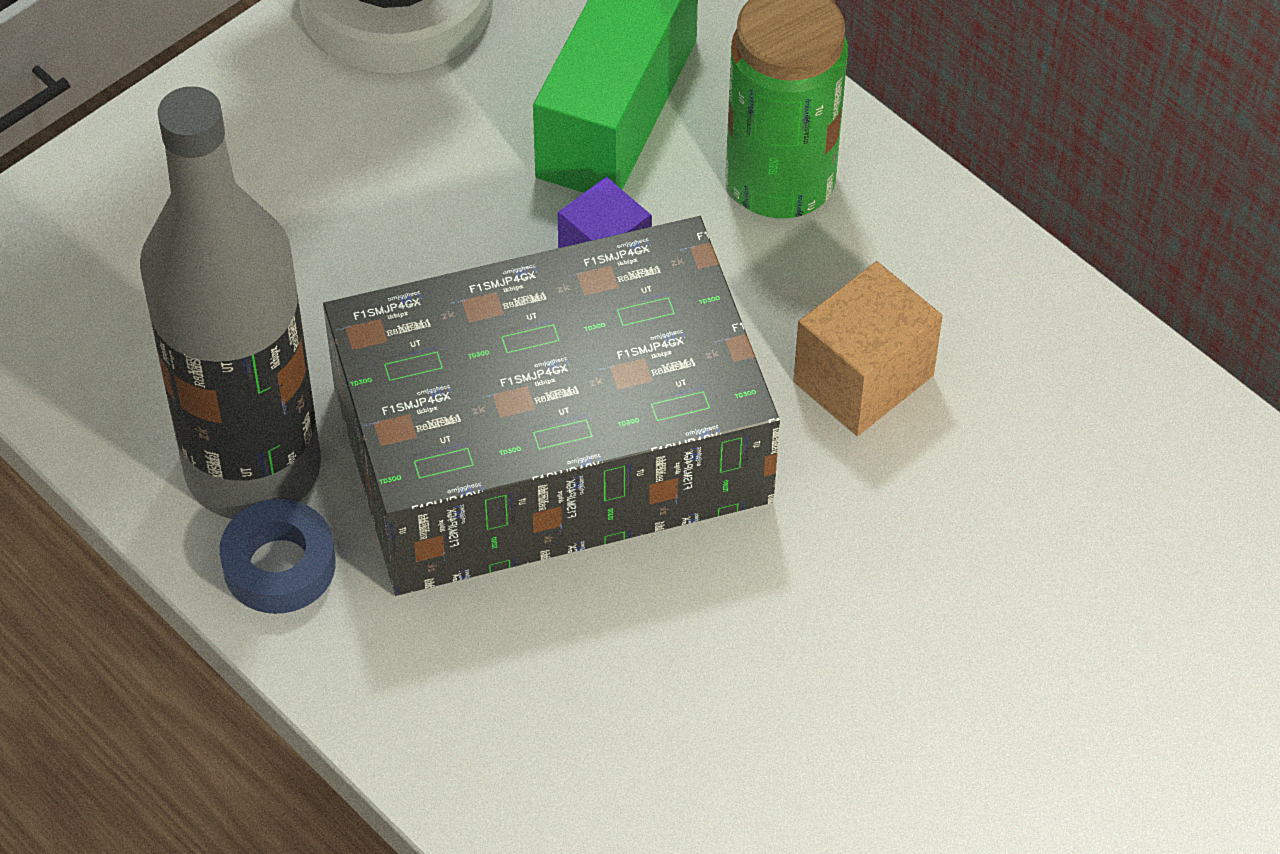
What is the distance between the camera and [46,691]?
2591 mm

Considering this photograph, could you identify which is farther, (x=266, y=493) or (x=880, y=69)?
(x=880, y=69)

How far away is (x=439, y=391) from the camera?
5.360 ft

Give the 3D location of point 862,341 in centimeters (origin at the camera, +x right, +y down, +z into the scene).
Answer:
(12.1, -4.7, 168.1)

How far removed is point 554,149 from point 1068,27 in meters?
0.60

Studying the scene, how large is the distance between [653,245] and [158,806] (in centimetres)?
102.0

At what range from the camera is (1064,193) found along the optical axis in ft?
7.83

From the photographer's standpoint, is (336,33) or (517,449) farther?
(336,33)

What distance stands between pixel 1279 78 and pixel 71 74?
1.10 metres

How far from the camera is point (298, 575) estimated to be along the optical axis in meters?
1.64

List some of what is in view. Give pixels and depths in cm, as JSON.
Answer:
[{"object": "block", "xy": [609, 89], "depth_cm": 177.0}, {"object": "jar", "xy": [785, 105], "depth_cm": 171.2}]

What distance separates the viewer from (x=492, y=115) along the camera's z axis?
6.058 ft

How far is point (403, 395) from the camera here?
1.63 metres

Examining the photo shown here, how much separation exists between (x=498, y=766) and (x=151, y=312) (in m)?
0.29

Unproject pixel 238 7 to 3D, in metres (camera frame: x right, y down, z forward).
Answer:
(-0.393, -0.410, 3.021)

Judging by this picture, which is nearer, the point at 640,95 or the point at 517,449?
the point at 517,449

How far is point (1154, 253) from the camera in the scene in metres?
2.34

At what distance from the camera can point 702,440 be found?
1620mm
